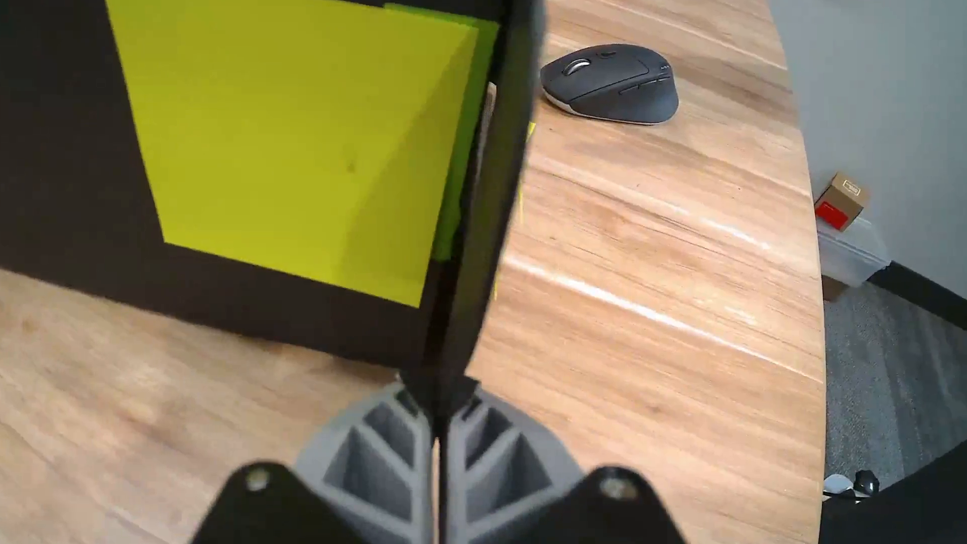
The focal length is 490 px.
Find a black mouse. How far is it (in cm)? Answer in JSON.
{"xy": [623, 84], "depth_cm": 31.1}
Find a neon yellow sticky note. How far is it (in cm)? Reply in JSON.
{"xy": [297, 118], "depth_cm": 11.0}
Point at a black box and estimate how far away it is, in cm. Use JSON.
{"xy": [2, 18], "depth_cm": 9.9}
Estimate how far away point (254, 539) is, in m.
0.065
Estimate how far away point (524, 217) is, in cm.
25.2
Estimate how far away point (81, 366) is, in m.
0.163
